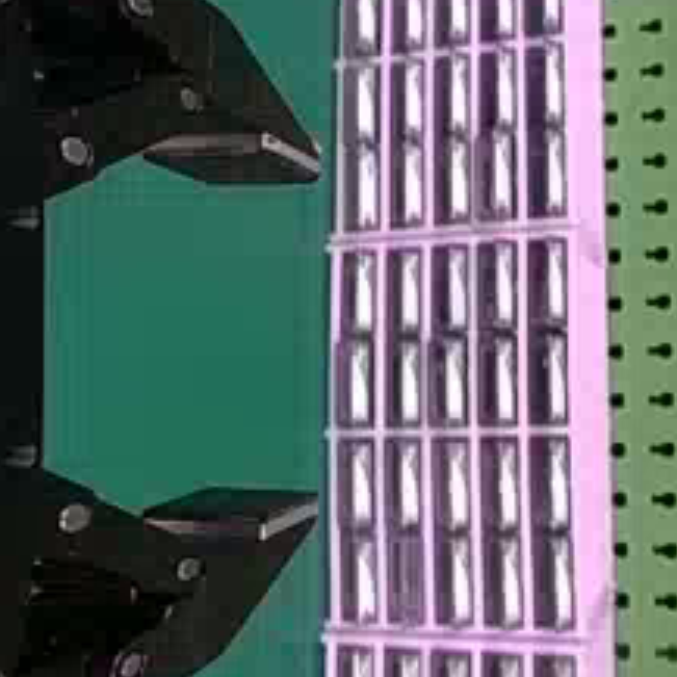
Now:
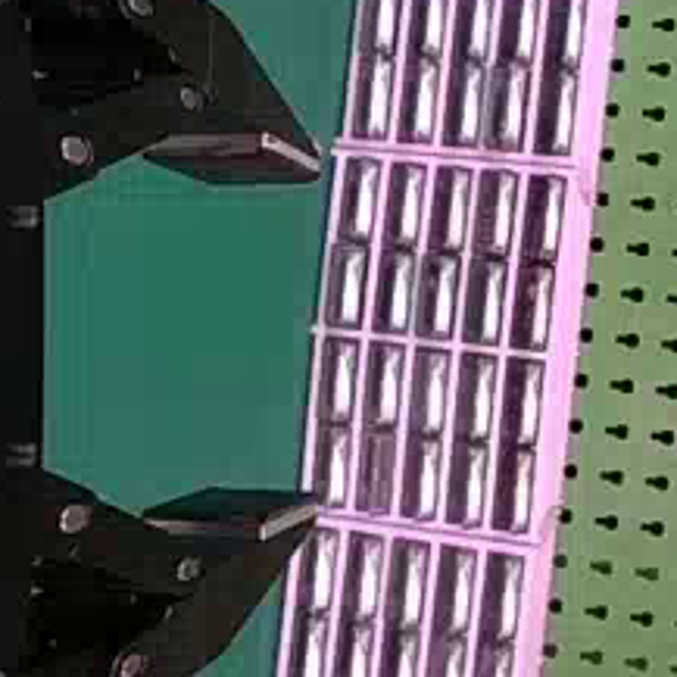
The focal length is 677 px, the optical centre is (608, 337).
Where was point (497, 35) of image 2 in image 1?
[477, 106]
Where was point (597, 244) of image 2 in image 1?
[615, 304]
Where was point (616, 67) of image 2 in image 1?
[609, 121]
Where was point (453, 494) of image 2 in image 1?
[490, 594]
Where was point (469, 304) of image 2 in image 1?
[481, 384]
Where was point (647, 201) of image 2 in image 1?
[661, 251]
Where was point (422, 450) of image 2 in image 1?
[451, 549]
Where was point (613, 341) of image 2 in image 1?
[646, 403]
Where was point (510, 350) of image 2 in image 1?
[530, 429]
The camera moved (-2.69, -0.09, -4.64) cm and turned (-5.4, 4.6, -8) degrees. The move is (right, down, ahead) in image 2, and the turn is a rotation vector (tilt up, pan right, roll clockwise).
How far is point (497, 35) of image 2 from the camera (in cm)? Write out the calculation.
In image 1: (477, 106)
Lens distortion: small
Without the rotation = (477, 106) rotated by (5.4, -4.6, 8) degrees = (454, 6)
Parallax in x = 454 − 497 = -43 px
Pixels from centre = 454 − 608 = -154 px
Depth = (focal length × move right − pixels from centre × move ahead) / parallax = (677 × (-2.69) − (-154) × (-4.64)) / (-43) = (-1821.13 − 714.56) / (-43) = -2535.69 / (-43) = 59.0 cm
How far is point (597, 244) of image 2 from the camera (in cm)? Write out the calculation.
In image 1: (615, 304)
Lens distortion: small
Without the rotation = (615, 304) rotated by (5.4, -4.6, 8) degrees = (570, 237)
Parallax in x = 570 − 597 = -27 px
Pixels from centre = 570 − 608 = -38 px
Depth = (focal length × move right − pixels from centre × move ahead) / parallax = (677 × (-2.69) − (-38) × (-4.64)) / (-27) = (-1821.13 − 176.32) / (-27) = -1997.45 / (-27) = 74.0 cm
